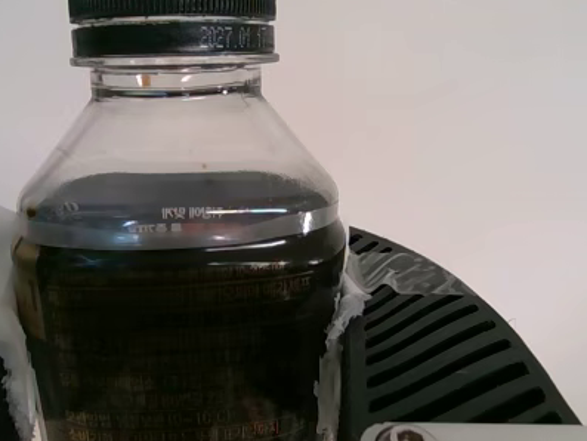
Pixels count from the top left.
the spot at pixel (x=150, y=59) z distance from camera:
9.4 centimeters
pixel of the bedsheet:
bedsheet not visible
range the bottle at (x=182, y=335) to the spot at pixel (x=522, y=74):
45.6 centimeters
